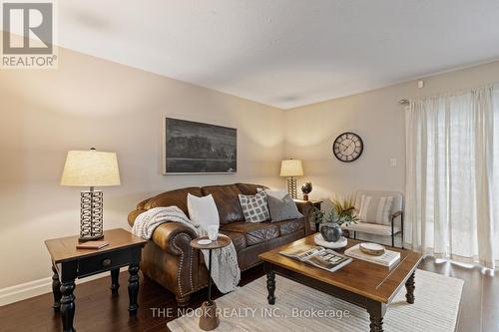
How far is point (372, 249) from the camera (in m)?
2.061
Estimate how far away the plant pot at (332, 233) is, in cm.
227.1
